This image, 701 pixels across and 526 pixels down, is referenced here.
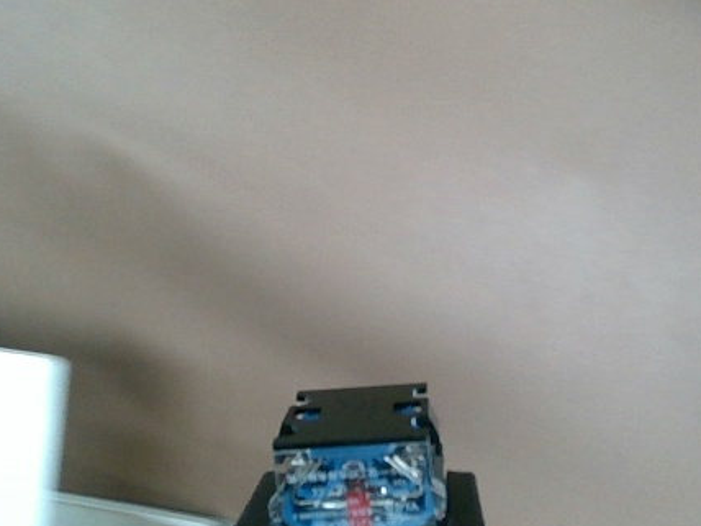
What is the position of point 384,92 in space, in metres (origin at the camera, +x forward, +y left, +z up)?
(0.477, -0.026, 0.127)

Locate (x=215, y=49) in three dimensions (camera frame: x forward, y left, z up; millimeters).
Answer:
(505, 103, 165)

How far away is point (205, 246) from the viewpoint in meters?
0.50

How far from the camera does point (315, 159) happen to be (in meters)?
0.49

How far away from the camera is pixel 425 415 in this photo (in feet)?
0.47

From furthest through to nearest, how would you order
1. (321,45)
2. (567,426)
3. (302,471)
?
(321,45) > (567,426) > (302,471)

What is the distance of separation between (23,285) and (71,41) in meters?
0.20

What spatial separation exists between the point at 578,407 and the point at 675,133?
20.8 cm

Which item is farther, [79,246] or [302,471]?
[79,246]

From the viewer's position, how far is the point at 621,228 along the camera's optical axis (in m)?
0.44

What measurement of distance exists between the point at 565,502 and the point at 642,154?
257 millimetres

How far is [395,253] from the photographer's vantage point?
0.47 meters

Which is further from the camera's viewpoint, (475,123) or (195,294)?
(195,294)

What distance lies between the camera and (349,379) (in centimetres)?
47.8

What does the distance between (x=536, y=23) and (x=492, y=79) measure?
51 mm

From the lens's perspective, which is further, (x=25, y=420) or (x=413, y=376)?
(x=413, y=376)

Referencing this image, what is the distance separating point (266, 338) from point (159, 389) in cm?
9.5

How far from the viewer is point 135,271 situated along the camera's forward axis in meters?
0.52

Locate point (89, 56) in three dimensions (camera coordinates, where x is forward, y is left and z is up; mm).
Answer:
(527, 206, 164)

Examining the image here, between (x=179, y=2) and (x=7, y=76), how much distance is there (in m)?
0.15

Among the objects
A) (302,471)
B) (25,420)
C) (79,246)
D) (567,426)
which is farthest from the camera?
(79,246)

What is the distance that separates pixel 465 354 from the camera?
460 millimetres

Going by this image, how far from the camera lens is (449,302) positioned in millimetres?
463
